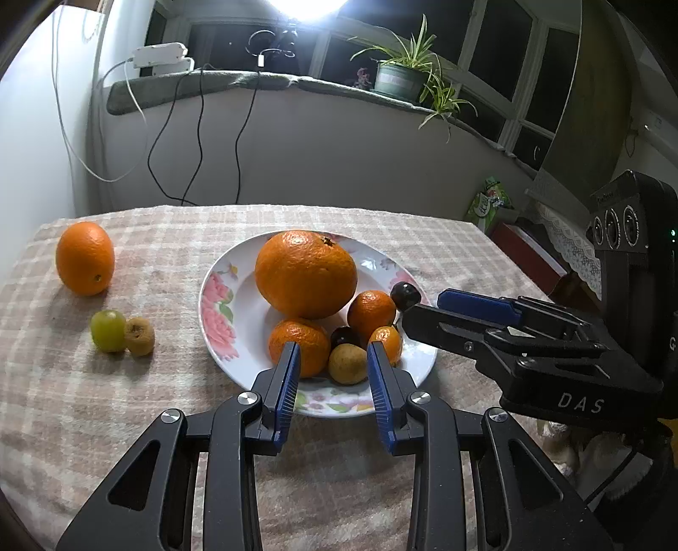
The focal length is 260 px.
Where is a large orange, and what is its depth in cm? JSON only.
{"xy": [304, 274], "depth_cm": 15.5}
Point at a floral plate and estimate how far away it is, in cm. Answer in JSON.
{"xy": [236, 318], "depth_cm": 17.2}
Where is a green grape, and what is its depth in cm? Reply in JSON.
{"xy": [114, 326], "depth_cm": 13.2}
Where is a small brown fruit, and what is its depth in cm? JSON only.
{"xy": [140, 335], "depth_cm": 13.7}
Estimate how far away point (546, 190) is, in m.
0.827
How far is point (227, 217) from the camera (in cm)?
29.8
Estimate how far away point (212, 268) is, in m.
0.180
